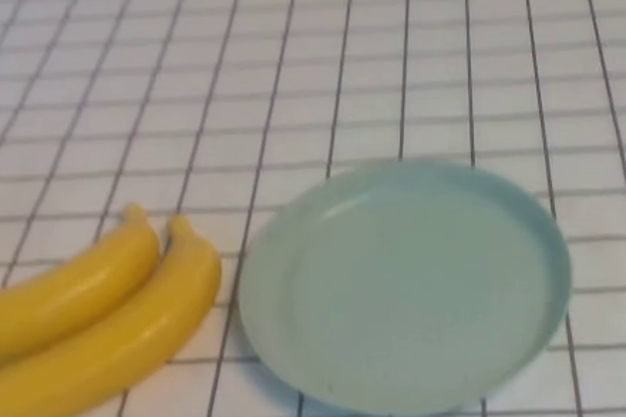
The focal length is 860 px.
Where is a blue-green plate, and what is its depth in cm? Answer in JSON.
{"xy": [404, 285], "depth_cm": 50.3}
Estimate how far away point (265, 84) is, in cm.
64.8
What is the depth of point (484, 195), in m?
0.540
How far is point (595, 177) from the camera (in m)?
0.552
